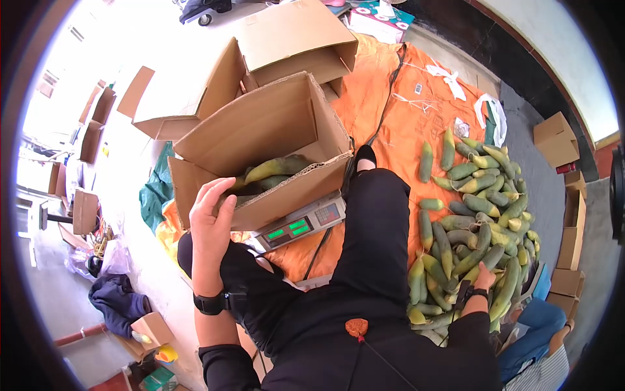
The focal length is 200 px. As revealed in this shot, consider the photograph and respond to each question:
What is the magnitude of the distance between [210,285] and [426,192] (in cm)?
83.1

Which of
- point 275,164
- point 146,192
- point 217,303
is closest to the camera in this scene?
point 217,303

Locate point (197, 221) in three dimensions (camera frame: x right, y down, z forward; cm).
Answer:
(-16.8, 3.6, 23.2)

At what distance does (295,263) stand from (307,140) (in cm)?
46.0

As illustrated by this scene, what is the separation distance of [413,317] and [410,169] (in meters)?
0.593

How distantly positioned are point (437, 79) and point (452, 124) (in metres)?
0.303

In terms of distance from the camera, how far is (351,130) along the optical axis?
807 mm

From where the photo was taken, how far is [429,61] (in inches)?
35.42

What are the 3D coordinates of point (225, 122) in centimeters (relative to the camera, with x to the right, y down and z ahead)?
(-20.1, -15.3, 36.3)

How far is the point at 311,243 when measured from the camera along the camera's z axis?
743 mm

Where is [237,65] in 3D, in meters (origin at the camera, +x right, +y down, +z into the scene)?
(-0.316, -0.487, 0.586)

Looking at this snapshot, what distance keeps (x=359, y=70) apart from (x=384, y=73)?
0.123 meters

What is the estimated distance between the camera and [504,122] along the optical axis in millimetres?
787

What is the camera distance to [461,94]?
2.739ft

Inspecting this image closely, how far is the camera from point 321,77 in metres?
0.667

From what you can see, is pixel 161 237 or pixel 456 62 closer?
pixel 161 237

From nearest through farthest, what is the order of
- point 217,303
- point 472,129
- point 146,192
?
1. point 217,303
2. point 146,192
3. point 472,129

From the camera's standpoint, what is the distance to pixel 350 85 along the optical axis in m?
0.828

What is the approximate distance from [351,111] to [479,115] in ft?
2.507

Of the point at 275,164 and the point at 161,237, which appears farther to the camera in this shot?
the point at 161,237

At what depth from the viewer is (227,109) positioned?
34.3cm

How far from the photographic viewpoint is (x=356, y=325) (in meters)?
0.260

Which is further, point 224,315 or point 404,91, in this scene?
point 404,91
